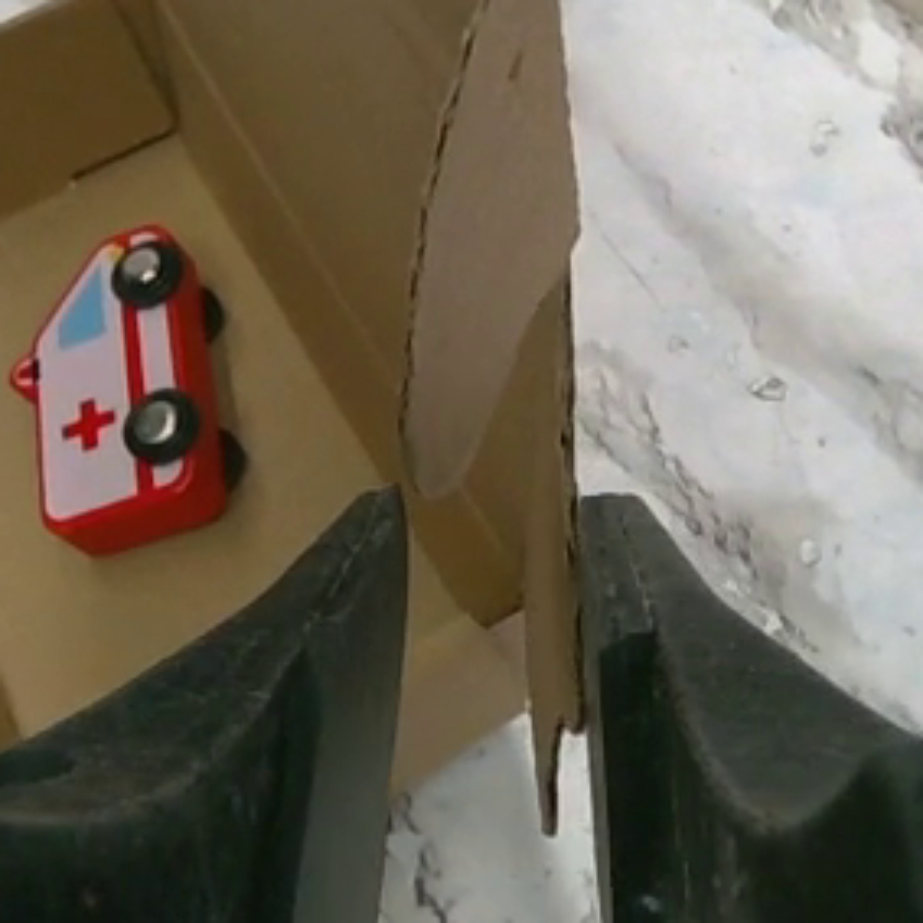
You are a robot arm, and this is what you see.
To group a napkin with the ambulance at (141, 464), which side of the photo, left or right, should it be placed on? left
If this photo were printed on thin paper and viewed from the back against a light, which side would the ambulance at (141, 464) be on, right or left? right
